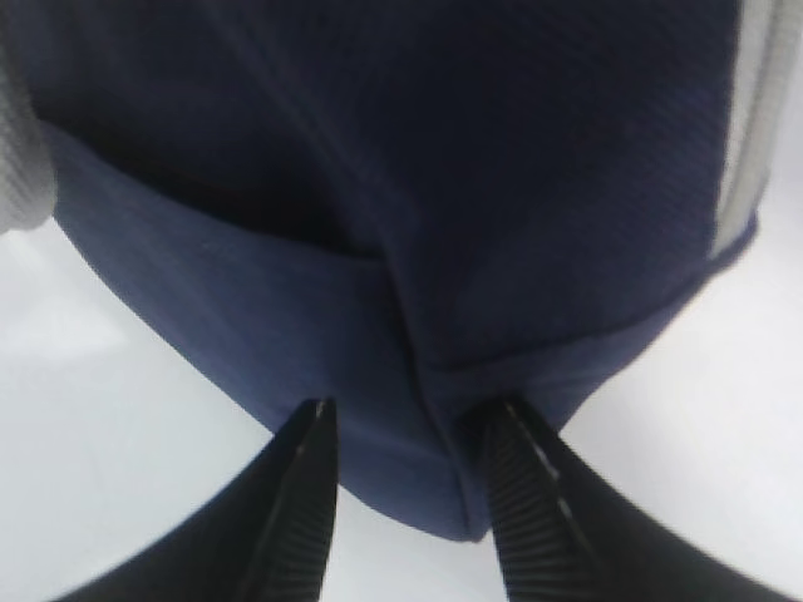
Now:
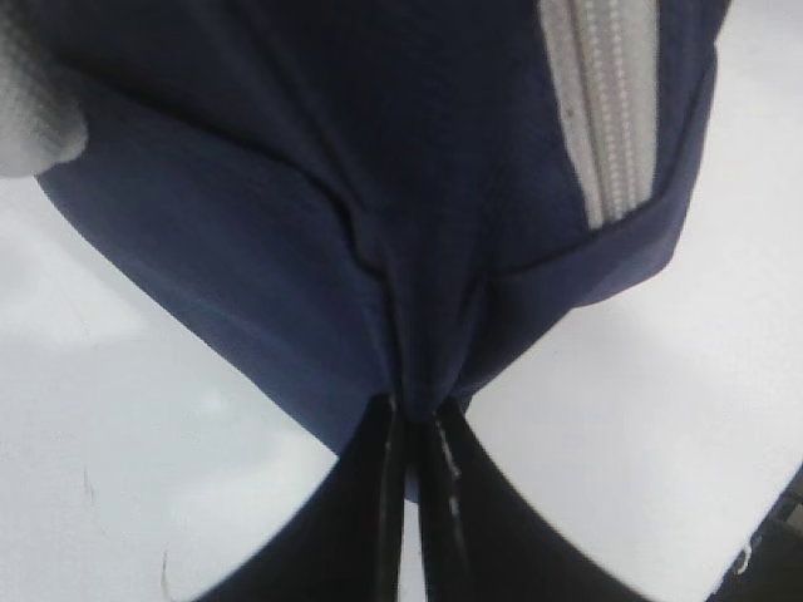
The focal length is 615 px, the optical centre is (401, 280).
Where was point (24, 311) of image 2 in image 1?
[30, 433]
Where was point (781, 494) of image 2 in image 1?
out of view
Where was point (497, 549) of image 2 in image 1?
on the gripper
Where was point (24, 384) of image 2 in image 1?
[12, 517]
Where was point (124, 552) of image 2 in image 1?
out of view
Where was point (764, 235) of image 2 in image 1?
out of view
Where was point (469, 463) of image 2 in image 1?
on the gripper
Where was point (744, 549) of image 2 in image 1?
out of view
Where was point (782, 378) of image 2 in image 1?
out of view
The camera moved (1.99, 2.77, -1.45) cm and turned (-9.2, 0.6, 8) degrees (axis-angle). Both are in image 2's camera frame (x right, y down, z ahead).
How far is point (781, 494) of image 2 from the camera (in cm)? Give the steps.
Match in image 1: out of view, so can't triangulate
Depth ≈ 24.0 cm
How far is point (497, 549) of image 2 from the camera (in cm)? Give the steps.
Match in image 1: it moves with the camera, so can't triangulate
Depth ≈ 7.0 cm
